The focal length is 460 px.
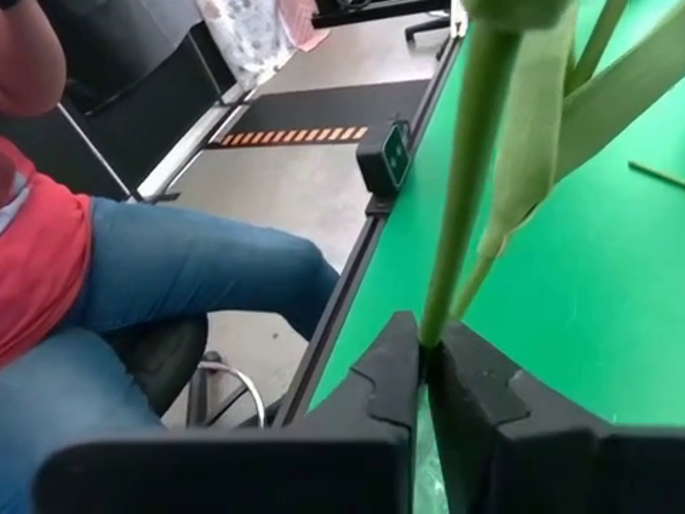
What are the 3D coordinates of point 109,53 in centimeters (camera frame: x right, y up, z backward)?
(-99.4, 87.2, -204.6)

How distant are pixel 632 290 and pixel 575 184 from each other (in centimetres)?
11.0

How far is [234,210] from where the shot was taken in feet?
6.461

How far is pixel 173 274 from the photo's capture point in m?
0.697

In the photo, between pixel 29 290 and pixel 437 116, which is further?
pixel 29 290

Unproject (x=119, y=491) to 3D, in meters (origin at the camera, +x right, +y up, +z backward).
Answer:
(-0.017, -0.018, -0.036)

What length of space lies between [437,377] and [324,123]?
89.05 inches

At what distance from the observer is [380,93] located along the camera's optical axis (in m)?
2.300

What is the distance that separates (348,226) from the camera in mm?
1673

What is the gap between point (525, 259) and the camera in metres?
0.318

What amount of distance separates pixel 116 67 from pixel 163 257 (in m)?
1.768

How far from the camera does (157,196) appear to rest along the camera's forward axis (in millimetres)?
2266

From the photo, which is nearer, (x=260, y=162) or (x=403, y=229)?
(x=403, y=229)

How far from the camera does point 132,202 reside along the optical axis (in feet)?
7.350

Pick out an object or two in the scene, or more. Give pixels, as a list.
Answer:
- flower (484, 157)

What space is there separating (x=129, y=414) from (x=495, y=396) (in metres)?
0.607

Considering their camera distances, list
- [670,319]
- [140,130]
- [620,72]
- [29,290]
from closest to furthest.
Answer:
[620,72] < [670,319] < [29,290] < [140,130]

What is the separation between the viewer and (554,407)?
6.0 centimetres
